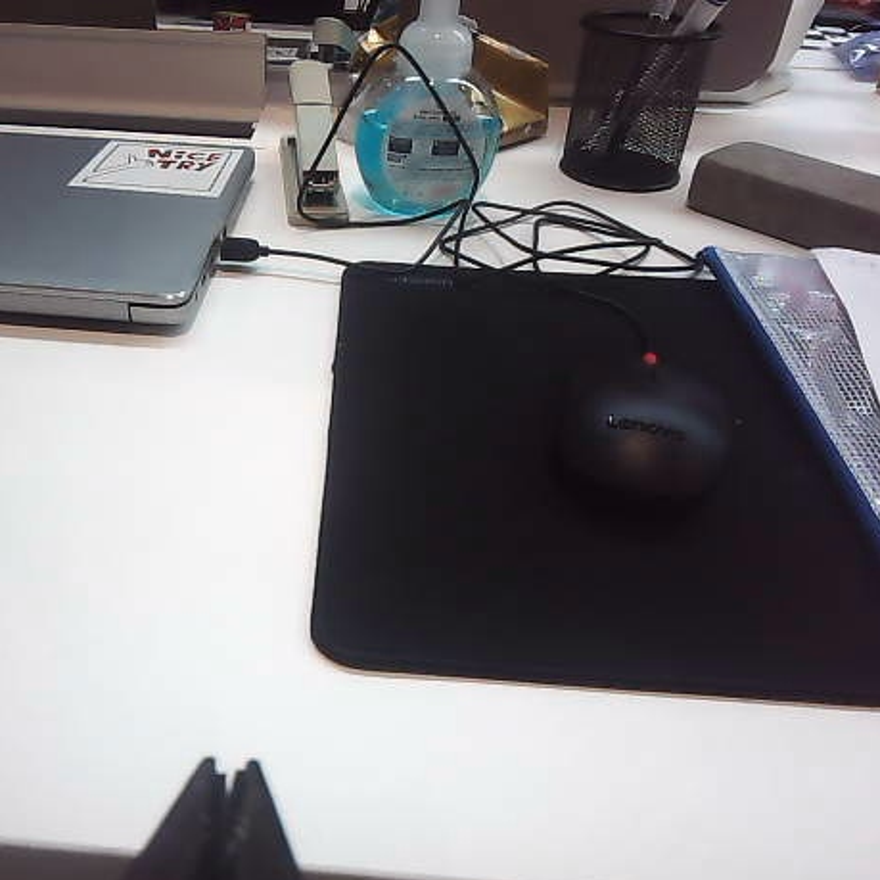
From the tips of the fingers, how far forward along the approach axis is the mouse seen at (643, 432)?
21.4 centimeters in the pointing direction.
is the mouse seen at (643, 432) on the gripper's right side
yep
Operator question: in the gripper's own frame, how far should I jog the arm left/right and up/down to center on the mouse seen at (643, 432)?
It's 12.3 centimeters right and 7.5 centimeters down.
